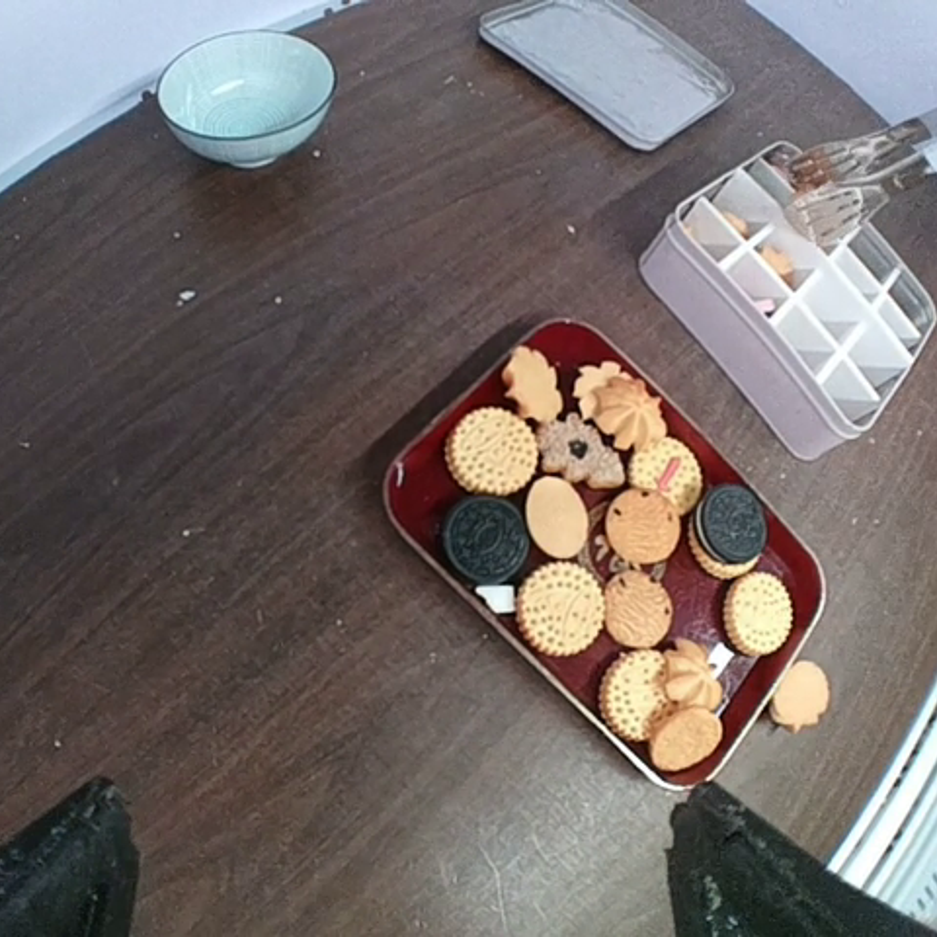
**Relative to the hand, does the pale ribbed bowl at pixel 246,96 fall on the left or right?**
Left.

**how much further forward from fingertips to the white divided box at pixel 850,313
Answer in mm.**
313 millimeters.

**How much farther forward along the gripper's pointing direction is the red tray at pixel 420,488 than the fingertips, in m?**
0.248 meters.

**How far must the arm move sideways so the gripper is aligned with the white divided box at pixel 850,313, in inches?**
11.8 inches to the right.

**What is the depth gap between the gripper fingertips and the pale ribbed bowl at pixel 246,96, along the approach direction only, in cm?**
39.2 centimeters.

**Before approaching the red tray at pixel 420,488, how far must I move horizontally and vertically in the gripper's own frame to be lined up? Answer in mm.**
10 millimeters to the right; 54 millimeters down.

